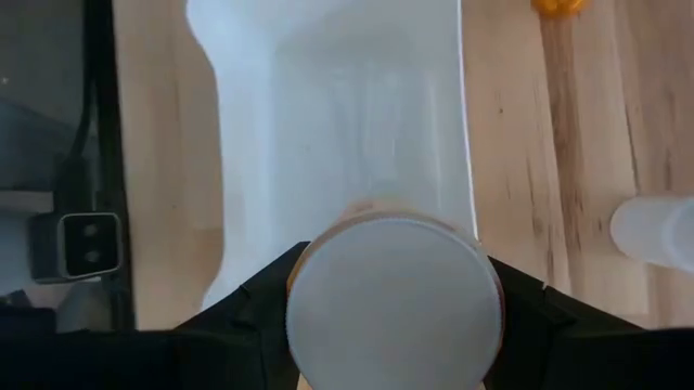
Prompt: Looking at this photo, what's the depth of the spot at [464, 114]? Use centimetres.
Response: 23.6

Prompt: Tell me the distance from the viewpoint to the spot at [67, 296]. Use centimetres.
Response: 25.6

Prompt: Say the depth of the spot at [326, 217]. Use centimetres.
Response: 24.5

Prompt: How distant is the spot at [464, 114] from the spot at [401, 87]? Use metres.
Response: 0.046

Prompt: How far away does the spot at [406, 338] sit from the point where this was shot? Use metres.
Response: 0.068

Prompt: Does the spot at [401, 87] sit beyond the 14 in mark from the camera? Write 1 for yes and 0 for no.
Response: 0

